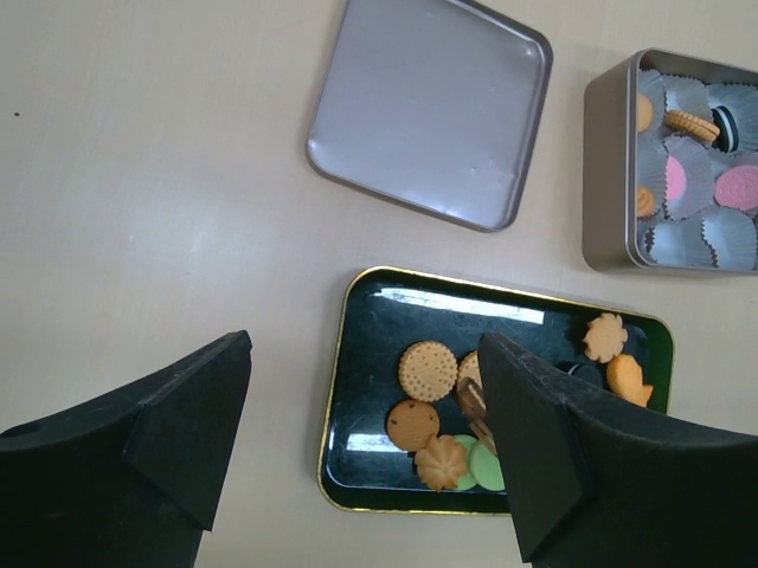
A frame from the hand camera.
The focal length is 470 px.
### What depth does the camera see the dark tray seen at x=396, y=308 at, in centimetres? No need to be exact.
37 centimetres

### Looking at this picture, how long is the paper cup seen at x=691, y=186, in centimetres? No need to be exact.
7 centimetres

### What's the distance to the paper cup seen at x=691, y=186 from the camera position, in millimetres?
436 millimetres

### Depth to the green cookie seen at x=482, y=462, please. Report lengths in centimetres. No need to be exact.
37 centimetres

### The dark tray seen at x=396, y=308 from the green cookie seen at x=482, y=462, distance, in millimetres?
140 millimetres

